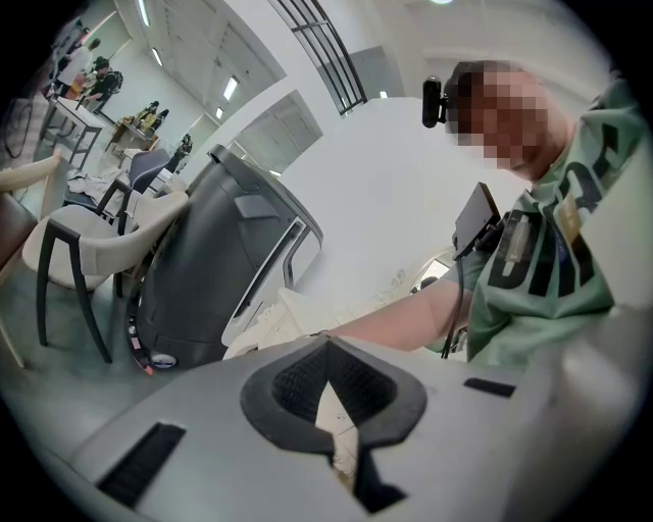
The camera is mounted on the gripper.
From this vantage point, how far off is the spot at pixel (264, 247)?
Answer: 59.0 cm
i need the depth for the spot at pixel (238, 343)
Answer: 56.1 cm
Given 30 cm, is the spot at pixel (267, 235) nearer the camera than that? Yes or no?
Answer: no
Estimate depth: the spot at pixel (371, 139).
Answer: 142.8 cm
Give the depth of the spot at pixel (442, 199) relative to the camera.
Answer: 79.9 cm
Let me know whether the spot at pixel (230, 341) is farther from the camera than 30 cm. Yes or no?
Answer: yes
